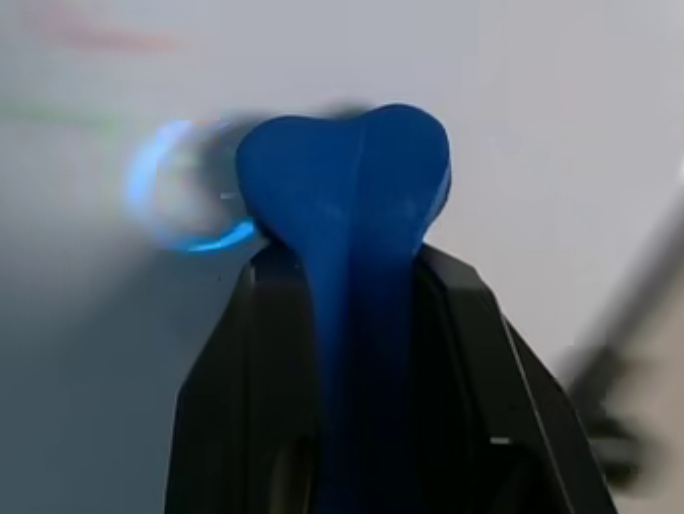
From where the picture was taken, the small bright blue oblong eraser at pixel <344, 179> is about 13.5 cm away.
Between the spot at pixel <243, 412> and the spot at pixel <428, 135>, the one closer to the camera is the spot at pixel <243, 412>.
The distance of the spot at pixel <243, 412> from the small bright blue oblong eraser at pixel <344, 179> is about 5.5 cm.
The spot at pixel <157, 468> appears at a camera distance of 17.8 cm.
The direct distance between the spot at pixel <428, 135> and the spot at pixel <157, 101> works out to 6.4 cm.
